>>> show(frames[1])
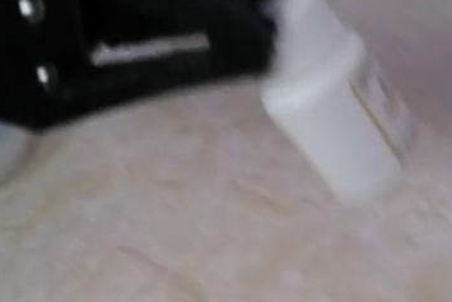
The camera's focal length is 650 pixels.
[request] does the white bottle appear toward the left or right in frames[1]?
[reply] Right.
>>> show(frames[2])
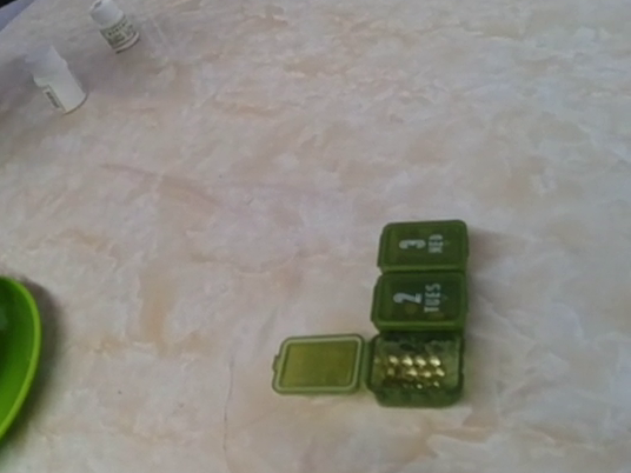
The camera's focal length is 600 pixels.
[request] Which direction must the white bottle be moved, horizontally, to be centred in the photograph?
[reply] Right.
